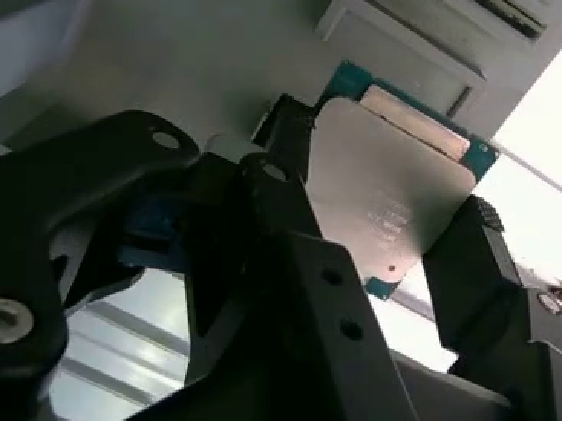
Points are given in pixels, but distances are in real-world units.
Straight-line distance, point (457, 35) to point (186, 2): ninety millimetres.
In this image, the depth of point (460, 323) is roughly one hundred thirty-two millimetres.
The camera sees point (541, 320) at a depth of one hundred eleven millimetres.
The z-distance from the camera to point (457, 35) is one hundred ninety-five millimetres.
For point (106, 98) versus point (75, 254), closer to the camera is point (75, 254).
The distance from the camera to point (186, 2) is two hundred one millimetres.
